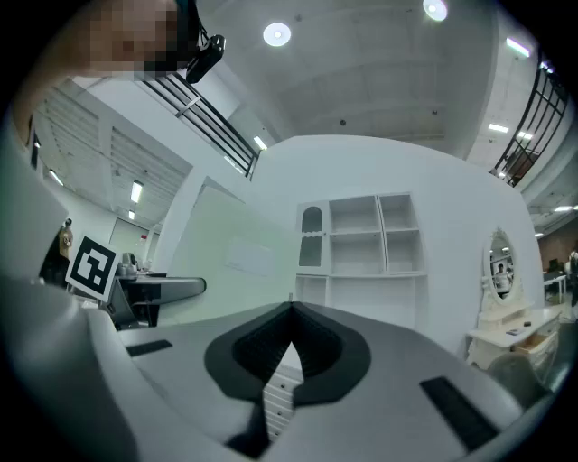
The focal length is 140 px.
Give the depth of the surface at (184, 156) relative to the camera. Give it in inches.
49.8 inches.
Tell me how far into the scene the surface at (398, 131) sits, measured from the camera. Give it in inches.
105.5 inches.
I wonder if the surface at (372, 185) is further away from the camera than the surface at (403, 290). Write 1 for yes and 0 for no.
1
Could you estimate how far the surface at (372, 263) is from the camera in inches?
40.6 inches.
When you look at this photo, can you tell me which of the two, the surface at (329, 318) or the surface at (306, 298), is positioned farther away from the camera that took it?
The surface at (306, 298).
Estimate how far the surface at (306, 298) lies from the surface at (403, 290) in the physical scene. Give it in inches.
32.1 inches.
